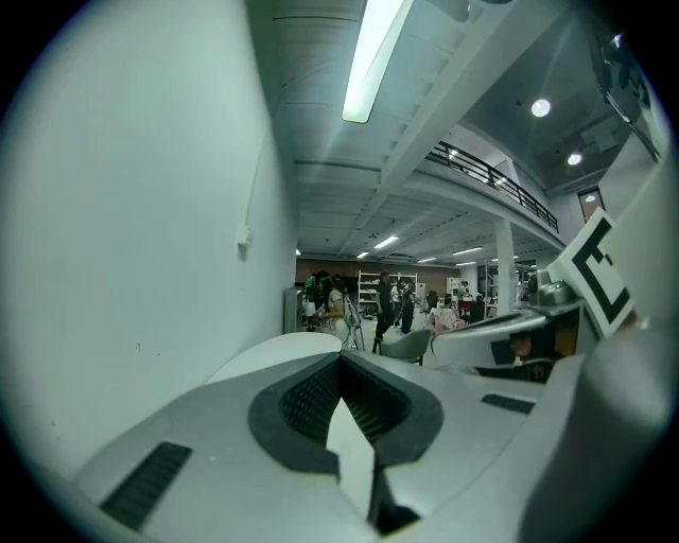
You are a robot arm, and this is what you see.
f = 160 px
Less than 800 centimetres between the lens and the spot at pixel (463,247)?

Yes.

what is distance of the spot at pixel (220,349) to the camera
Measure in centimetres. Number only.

53.1

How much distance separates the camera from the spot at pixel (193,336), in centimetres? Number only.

38.7

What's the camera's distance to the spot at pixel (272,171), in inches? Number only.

40.0

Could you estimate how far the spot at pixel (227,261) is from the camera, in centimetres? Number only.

60.5

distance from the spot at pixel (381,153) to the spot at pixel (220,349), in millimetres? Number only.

2136

